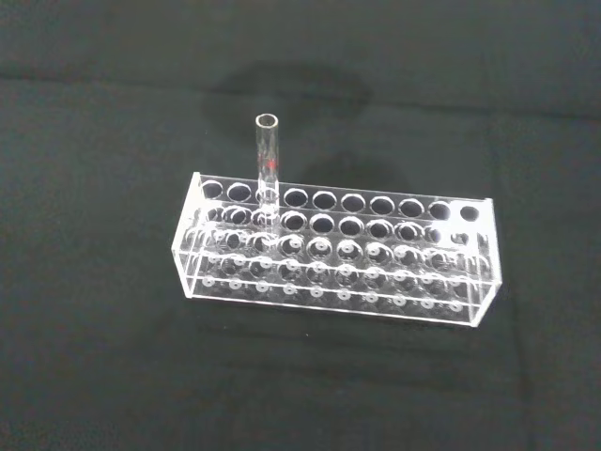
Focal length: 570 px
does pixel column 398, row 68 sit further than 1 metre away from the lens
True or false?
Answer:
False.
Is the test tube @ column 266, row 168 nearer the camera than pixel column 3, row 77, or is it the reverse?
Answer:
The test tube @ column 266, row 168.
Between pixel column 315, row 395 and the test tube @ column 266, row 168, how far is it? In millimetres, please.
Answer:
Just about 181 millimetres.
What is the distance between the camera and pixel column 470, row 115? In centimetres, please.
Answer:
Somewhere near 63.9 centimetres.
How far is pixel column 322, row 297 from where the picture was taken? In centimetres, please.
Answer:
49.5 centimetres or so.
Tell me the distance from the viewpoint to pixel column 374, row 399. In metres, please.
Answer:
Depth: 0.447 metres.
